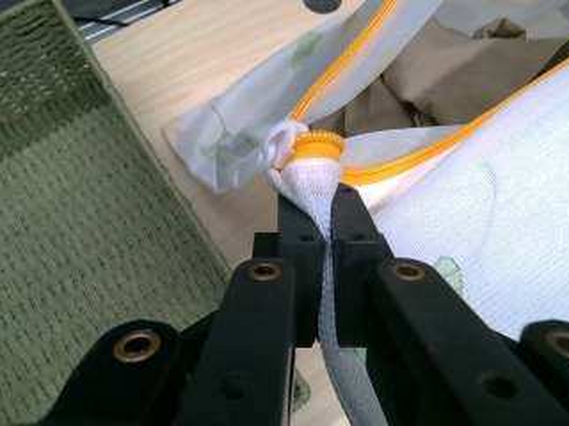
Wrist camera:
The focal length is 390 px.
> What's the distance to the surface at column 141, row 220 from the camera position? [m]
It's roughly 0.387 metres from the lens.
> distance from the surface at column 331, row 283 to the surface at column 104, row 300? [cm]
Roughly 33.7 centimetres.
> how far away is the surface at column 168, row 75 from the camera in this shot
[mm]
About 436 millimetres.
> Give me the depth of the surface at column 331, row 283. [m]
Around 0.091 metres.
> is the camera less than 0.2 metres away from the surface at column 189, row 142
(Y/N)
N
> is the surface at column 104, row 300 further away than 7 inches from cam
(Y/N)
Y
